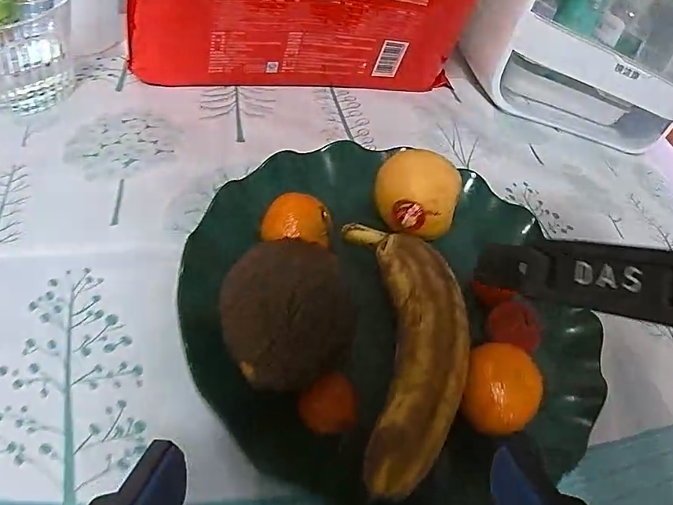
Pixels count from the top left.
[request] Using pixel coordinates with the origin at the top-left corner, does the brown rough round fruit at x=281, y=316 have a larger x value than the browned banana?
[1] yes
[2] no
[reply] 2
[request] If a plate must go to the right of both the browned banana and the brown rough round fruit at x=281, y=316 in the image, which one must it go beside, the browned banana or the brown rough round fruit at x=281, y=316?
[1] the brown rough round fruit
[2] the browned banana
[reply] 2
